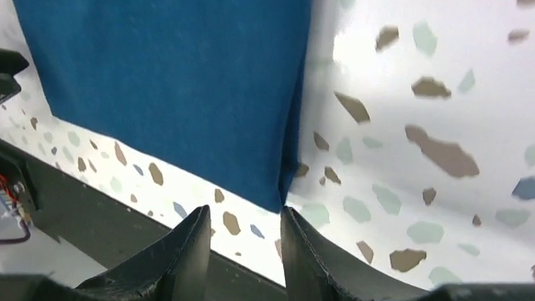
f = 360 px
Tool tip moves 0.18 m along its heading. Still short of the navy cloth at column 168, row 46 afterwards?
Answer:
no
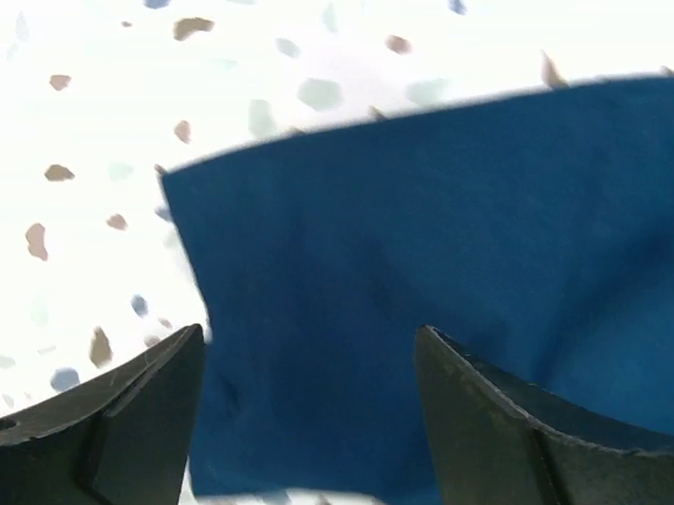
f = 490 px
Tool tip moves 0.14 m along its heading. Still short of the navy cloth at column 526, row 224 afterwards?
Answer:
no
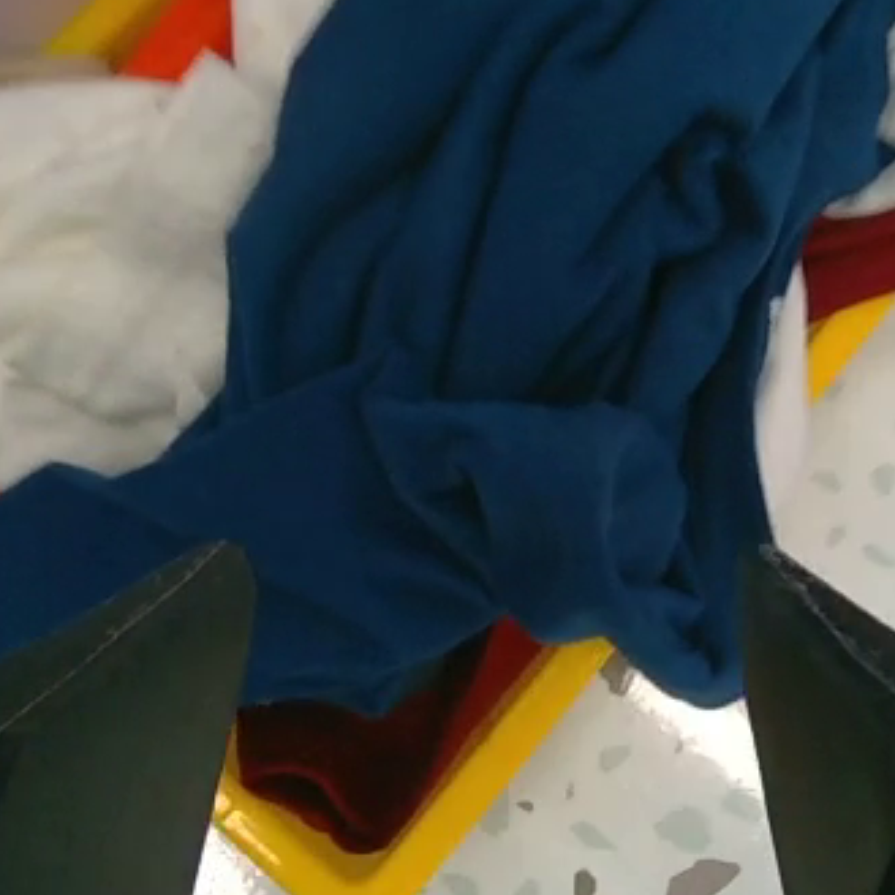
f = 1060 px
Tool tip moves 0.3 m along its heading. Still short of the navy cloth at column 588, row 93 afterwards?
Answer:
no
